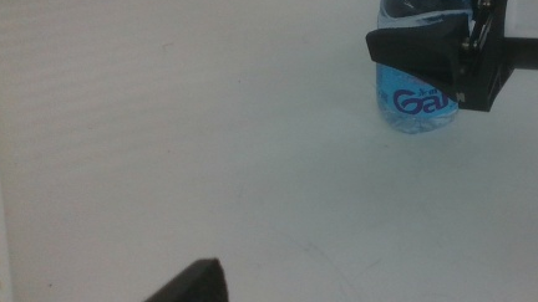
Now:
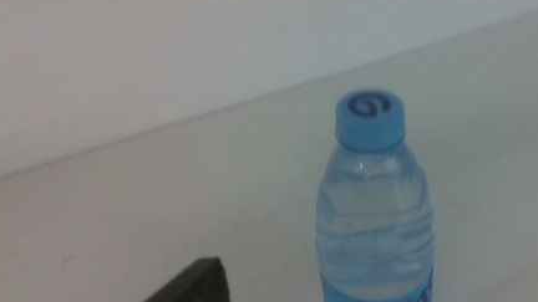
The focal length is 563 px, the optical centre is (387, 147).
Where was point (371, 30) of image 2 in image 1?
out of view
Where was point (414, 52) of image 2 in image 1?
out of view
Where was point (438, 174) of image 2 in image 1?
hidden
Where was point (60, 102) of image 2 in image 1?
out of view
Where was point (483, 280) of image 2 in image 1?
[506, 89]
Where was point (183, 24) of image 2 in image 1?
out of view
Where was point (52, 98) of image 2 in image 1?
out of view
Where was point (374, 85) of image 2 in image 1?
out of view
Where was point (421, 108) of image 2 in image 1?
out of view
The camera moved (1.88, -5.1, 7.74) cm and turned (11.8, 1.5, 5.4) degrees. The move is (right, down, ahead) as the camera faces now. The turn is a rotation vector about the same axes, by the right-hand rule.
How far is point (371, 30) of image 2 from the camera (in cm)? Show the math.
Same point in image 1: out of view, so can't triangulate
Depth: about 55.6 cm
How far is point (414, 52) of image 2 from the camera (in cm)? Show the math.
Same point in image 1: out of view, so can't triangulate
Depth: about 60.2 cm
